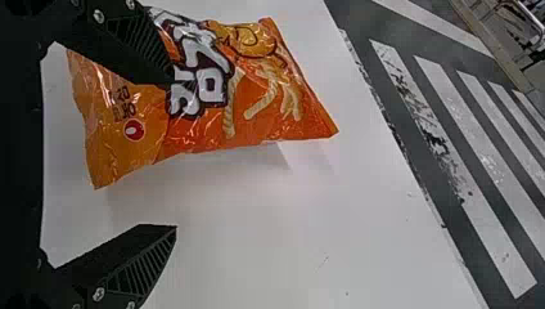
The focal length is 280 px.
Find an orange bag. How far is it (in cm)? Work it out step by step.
Position in the image: (239, 101)
Edge pixels: (184, 16), (213, 150)
Span in the image = √((213 − 184)² + (150 − 16)²) = 137 px
Actual span ≈ 11.5 cm
Depth = focal length × actual span / span in the image = 280 × 11.5 / 137 = 23.5 cm
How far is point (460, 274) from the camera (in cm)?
35.9
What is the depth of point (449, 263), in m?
0.36
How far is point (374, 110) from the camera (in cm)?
45.9
